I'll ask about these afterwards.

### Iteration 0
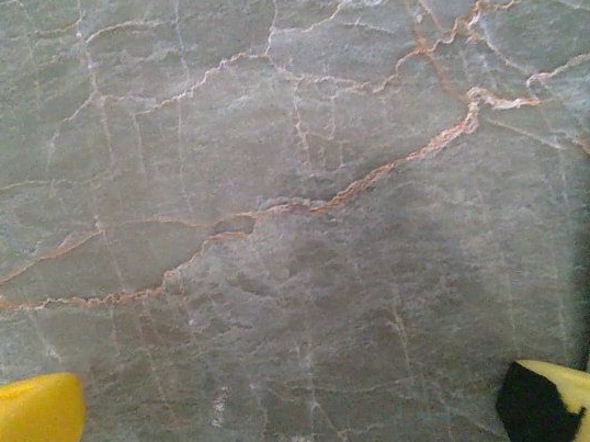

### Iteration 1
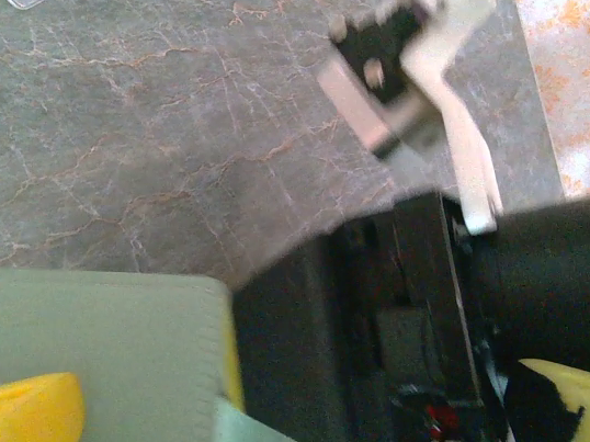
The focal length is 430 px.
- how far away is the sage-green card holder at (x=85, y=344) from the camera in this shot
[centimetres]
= 10.4
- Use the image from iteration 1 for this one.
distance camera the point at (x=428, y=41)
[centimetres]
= 12.0
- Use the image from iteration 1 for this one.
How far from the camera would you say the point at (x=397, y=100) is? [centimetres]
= 12.3
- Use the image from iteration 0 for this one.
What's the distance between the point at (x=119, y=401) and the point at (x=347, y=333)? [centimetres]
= 5.8
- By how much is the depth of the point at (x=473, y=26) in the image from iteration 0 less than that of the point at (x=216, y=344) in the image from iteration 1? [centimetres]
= 2.4
